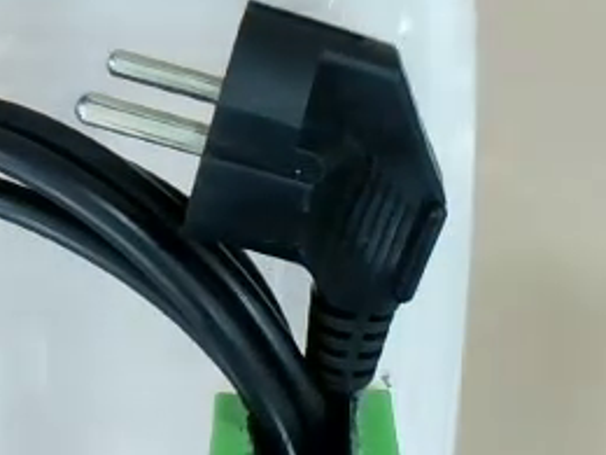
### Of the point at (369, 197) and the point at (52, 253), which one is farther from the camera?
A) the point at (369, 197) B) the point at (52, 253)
B

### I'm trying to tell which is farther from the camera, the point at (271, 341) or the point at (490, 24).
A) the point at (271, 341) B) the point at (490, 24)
B

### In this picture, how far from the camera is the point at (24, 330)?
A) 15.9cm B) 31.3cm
B

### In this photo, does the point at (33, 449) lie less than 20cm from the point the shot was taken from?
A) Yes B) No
B

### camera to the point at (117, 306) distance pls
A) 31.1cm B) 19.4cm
A

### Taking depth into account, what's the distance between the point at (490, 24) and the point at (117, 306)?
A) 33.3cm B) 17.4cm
B

